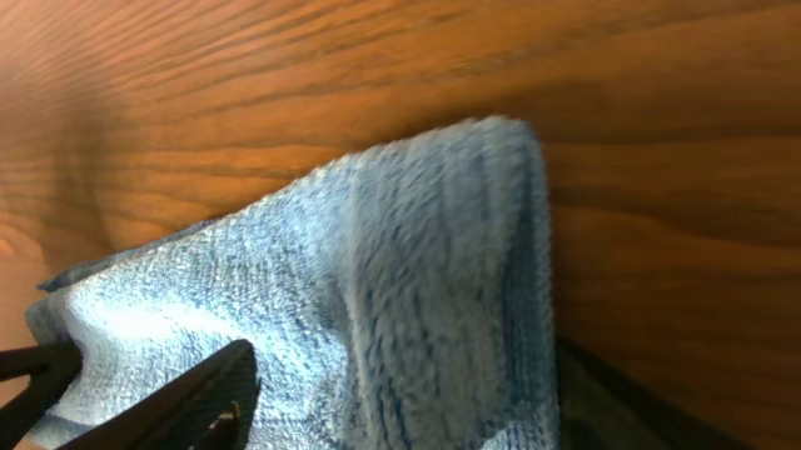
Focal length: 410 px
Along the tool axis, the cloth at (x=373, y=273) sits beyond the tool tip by 1.1 centimeters.
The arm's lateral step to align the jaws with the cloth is 0.5 centimeters left.
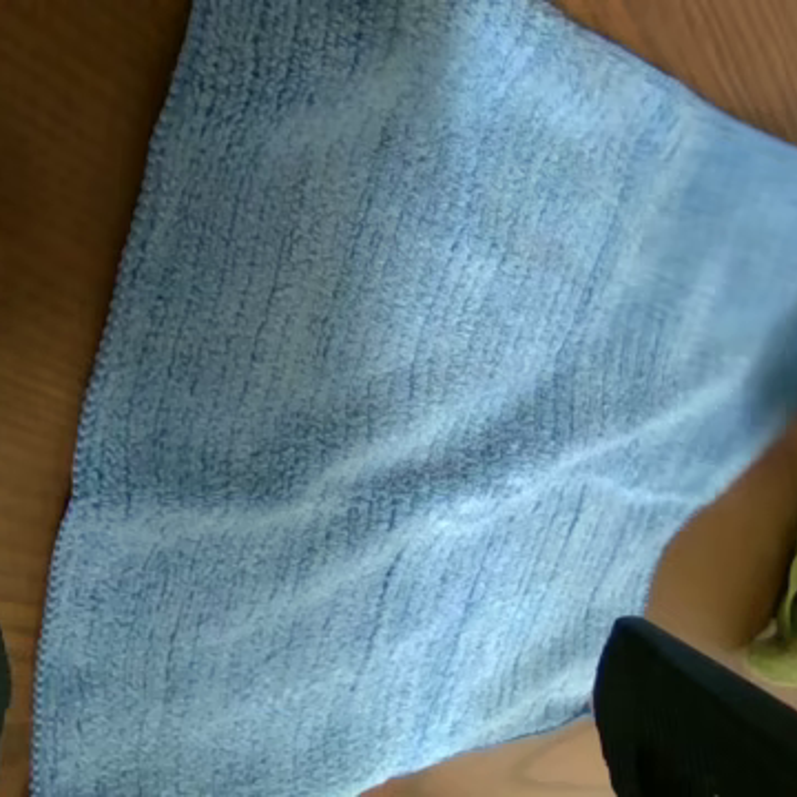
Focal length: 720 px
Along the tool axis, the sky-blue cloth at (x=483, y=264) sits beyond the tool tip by 15.5 centimeters.
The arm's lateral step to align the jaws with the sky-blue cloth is 6.0 centimeters right.
